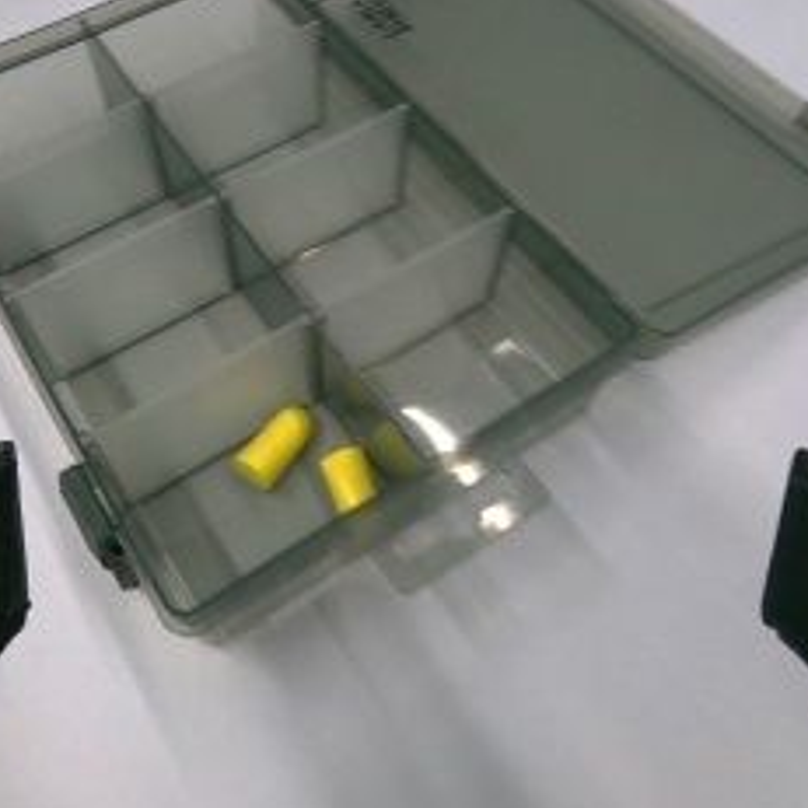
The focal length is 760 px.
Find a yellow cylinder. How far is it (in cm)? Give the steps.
Pixel: (264, 459)
Opposite edges: (247, 478), (309, 416)
Apparent span = sqrt((309 - 247)^2 + (478 - 416)^2) = 88 px
Real span ≈ 2.4 cm
Distance = focal length * real span / apparent span = 760 * 2.4 / 88 = 20.7 cm
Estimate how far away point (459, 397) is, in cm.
22.3
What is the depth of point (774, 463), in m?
0.212
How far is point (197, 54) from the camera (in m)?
0.268
